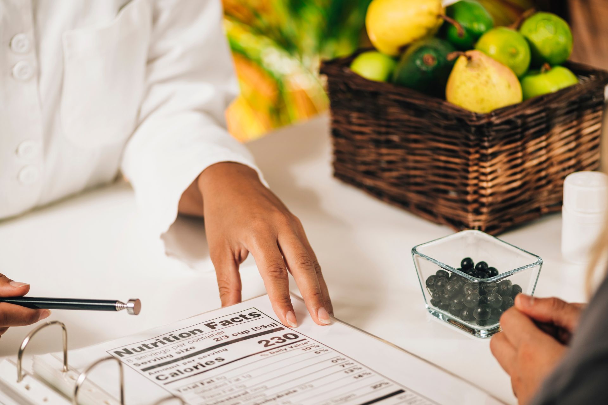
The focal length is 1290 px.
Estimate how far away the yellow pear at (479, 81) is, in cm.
131.7
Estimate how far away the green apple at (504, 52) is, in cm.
135.7
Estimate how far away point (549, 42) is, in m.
1.386
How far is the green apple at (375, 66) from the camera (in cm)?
143.0
